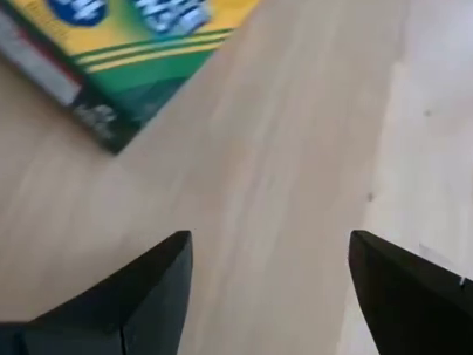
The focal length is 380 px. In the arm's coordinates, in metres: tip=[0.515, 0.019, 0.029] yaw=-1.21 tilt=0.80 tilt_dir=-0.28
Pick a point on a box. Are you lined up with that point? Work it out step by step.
Box: at (108, 32)
Spot straight below the gripper: (210, 251)
Gap right in the image ≈ -0.049 m
Gap up in the image ≈ 0.057 m
Image right, in the arm's axes = (cos(yaw), sin(yaw)) = (cos(-1.21), sin(-1.21)) = (0.353, -0.936)
Image up, in the arm's axes = (-sin(yaw), cos(yaw)) = (0.936, 0.353)
Move = gap right × image right + gap up × image up = -0.049 × (0.353, -0.936) + 0.057 × (0.936, 0.353) = (0.036, 0.066) m
Goal = tip + move = (0.515, 0.019) + (0.036, 0.066) = (0.551, 0.085) m
Length of the move = √(0.036² + 0.066²) = 0.075 m
Lined up (within 0.02 m)? 0.075 ≥ 0.02, so no
